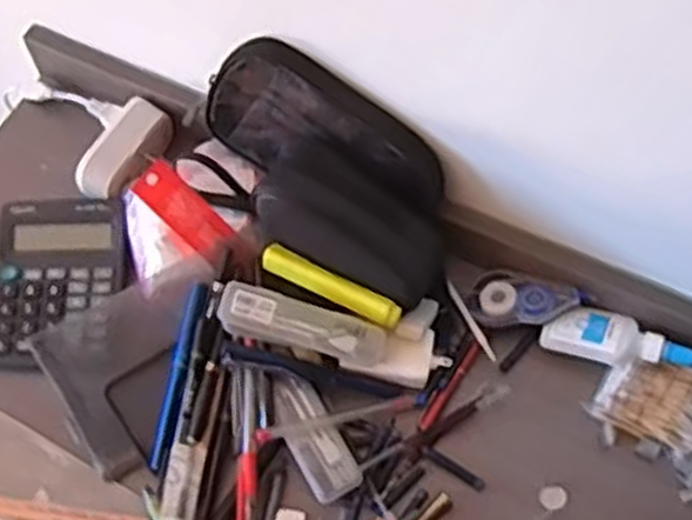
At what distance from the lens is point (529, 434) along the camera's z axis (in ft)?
2.137

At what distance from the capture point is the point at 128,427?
0.644m

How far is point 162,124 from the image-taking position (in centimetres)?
73.6

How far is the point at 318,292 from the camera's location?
0.643m

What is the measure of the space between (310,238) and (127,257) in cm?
15.6

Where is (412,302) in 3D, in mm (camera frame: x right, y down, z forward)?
(47, 31, 640)

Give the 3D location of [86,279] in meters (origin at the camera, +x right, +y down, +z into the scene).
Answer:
(-0.205, 0.016, 0.699)

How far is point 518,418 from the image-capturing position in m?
0.658

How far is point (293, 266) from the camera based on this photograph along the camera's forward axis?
649 millimetres

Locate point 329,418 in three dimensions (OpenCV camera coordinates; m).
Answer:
(-0.012, 0.114, 0.637)

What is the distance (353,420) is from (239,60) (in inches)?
10.55

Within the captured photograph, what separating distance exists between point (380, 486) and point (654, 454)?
0.645 ft

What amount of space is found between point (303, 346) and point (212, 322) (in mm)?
70

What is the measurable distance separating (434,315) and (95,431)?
0.264 meters

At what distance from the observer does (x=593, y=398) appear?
65.4 centimetres

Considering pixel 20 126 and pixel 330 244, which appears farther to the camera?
pixel 20 126

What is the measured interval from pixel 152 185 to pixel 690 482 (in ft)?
1.435

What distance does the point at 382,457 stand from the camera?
2.088ft

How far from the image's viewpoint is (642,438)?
0.639 m
